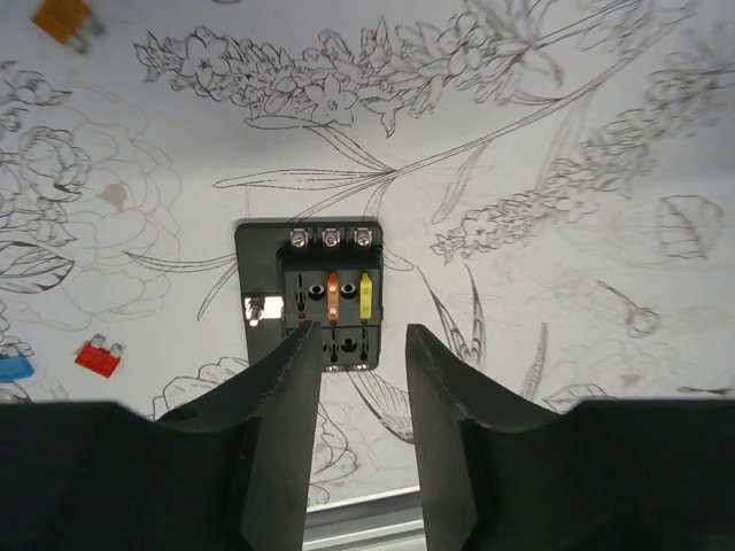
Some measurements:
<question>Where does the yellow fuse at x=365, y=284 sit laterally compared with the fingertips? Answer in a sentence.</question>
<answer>To line the gripper up with the yellow fuse at x=365, y=284, it needs to move 0.5 centimeters to the right.</answer>
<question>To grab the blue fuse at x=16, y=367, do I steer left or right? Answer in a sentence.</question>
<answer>Compared with the jaws, the blue fuse at x=16, y=367 is off to the left.</answer>
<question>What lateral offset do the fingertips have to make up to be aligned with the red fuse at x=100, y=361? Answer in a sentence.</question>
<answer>For the fingers to line up with the red fuse at x=100, y=361, the hand should shift 13.5 centimeters to the left.</answer>
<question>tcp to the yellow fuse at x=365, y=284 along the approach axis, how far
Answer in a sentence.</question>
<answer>Projected onto the approach axis, the distance from the fingertips to the yellow fuse at x=365, y=284 comes to 4.5 centimeters.</answer>
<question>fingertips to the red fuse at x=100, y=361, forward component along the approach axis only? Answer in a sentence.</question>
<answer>Depth-wise, along the approach, the red fuse at x=100, y=361 lies in front of the fingers by 3.4 centimeters.</answer>
